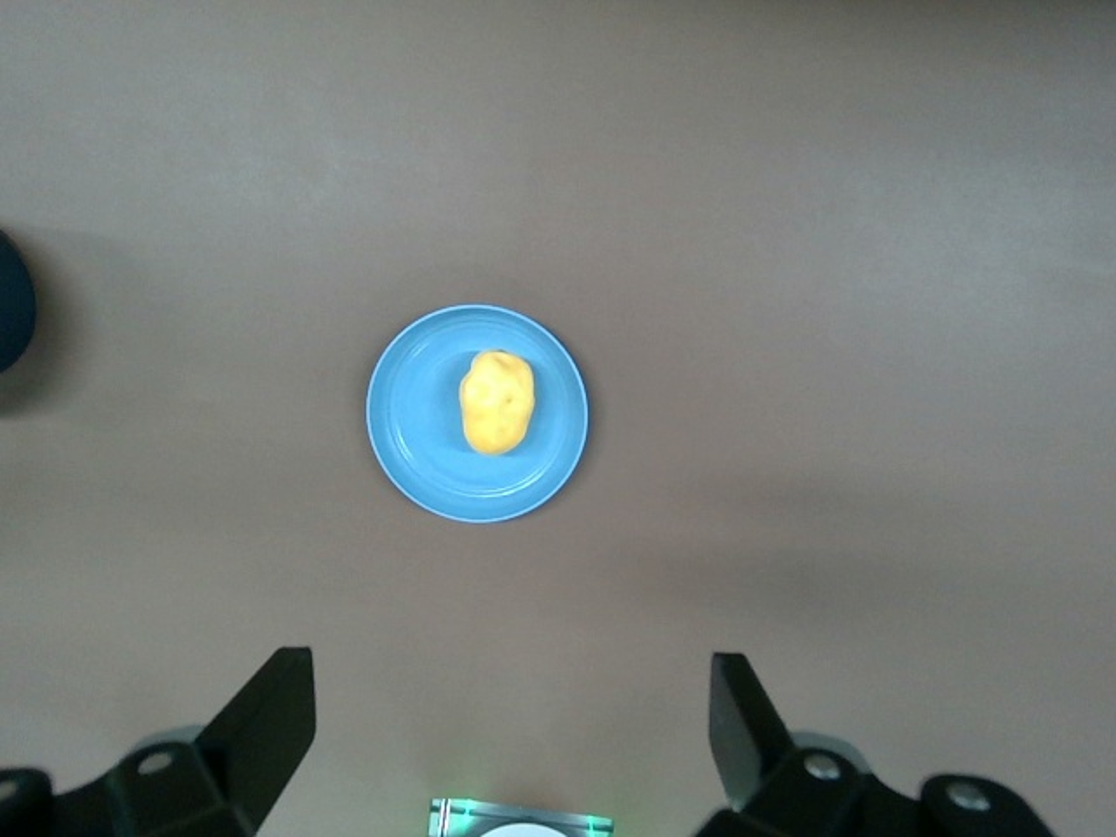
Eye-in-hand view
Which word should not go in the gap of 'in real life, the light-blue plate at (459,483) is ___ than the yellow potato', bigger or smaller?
smaller
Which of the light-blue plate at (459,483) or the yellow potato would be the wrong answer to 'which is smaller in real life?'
the light-blue plate
